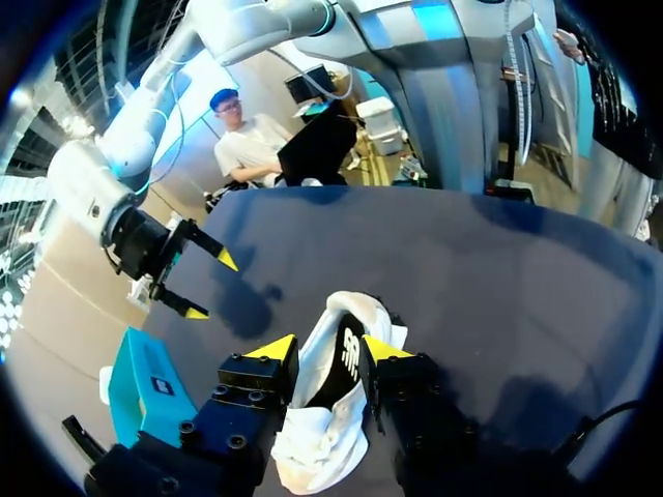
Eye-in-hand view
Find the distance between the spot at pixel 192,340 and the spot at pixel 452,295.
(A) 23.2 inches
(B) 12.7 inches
(A) 23.2 inches
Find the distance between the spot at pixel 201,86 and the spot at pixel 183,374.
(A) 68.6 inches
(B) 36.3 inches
(A) 68.6 inches
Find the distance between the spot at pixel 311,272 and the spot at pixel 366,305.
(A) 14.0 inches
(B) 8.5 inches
(B) 8.5 inches
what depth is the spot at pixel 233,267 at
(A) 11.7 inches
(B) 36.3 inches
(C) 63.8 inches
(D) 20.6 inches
(A) 11.7 inches
